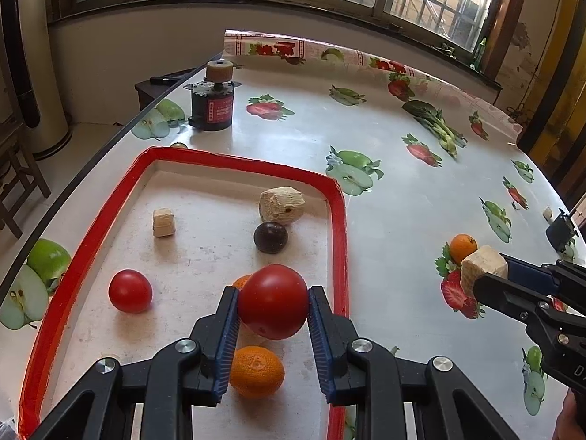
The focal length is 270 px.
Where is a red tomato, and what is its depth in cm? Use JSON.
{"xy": [273, 301], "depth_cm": 10.6}
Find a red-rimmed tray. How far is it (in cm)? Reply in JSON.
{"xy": [337, 243], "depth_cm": 22.9}
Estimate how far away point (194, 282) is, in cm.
20.5
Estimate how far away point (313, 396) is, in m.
0.161
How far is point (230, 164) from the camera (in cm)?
27.0
